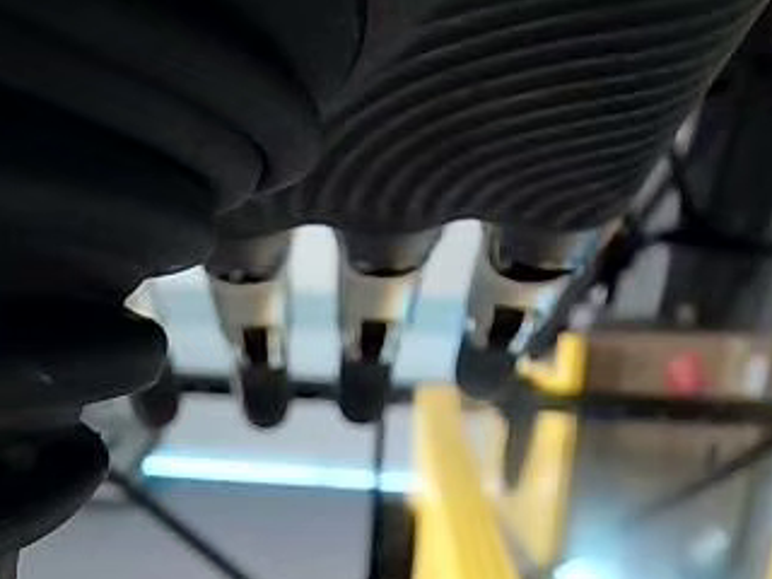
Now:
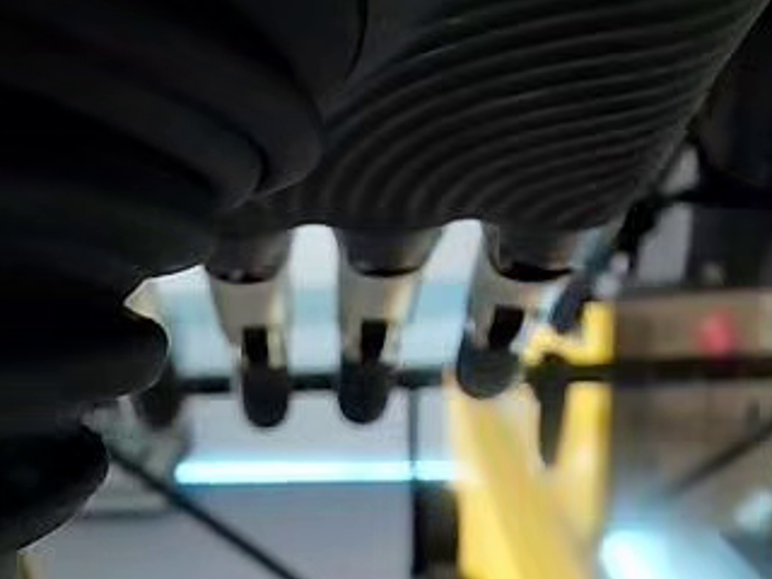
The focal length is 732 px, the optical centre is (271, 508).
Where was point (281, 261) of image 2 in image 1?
on the gripper
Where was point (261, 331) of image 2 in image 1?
on the gripper
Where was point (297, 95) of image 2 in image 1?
on the gripper
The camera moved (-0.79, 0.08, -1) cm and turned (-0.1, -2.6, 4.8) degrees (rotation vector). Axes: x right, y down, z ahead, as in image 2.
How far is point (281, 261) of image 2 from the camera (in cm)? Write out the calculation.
Same point in image 1: it moves with the camera, so can't triangulate
Estimated depth: about 12.0 cm
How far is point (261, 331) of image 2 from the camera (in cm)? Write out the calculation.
Same point in image 1: it moves with the camera, so can't triangulate
Estimated depth: about 14.8 cm
